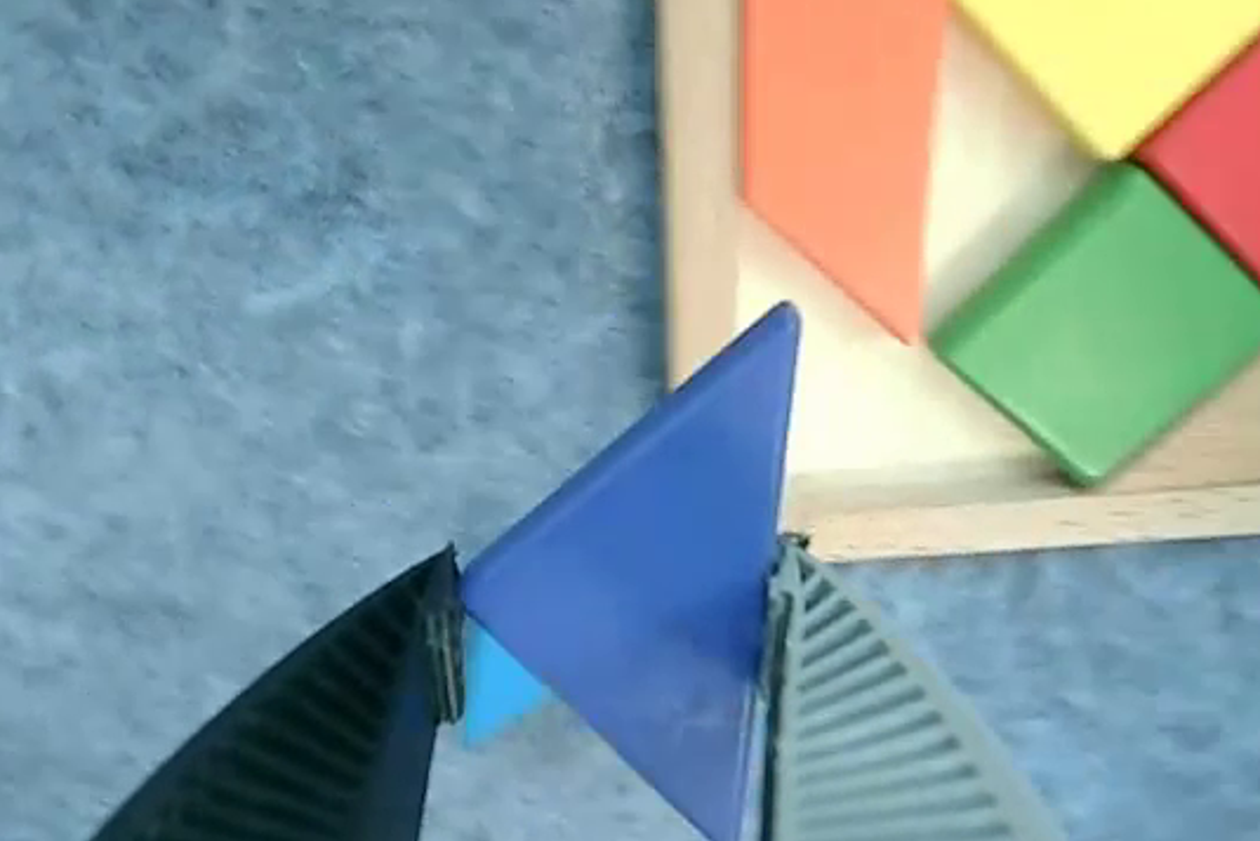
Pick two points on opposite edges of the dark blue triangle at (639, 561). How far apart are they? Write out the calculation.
True span ≈ 3.0 cm
Edge pixels: (498, 543), (766, 577)
Apparent span = √((766 - 498)² + (577 - 543)²) = 270 px
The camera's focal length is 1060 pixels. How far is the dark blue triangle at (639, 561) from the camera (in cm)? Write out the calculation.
Depth = focal length · true span / apparent span = 1060 · 3.0 / 270 = 11.8 cm
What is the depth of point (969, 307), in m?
0.158
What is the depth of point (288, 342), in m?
0.166
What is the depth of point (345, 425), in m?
0.172
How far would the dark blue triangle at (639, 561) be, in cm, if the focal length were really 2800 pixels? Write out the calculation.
Depth = focal length · true span / apparent span = 2800 · 3.0 / 270 = 31.1 cm
